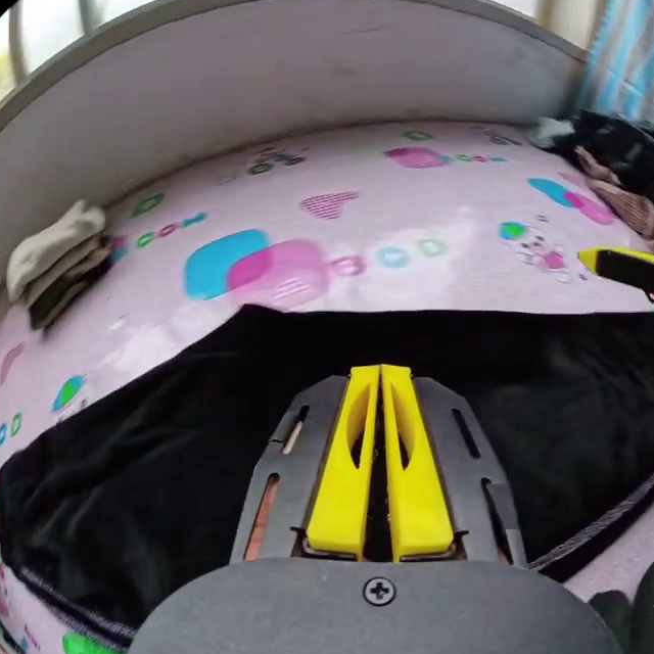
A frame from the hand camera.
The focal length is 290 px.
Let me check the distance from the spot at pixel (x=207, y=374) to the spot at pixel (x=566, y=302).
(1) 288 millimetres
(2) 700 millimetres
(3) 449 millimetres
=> 3
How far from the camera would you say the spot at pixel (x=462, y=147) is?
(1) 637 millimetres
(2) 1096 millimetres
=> 1
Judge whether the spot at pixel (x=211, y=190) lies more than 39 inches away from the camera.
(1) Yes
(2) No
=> 2
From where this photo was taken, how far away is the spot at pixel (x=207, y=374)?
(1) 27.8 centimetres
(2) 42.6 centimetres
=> 1
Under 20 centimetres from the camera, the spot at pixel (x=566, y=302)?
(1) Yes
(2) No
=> 2
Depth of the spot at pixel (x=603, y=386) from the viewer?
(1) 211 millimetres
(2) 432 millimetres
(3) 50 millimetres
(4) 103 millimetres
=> 1
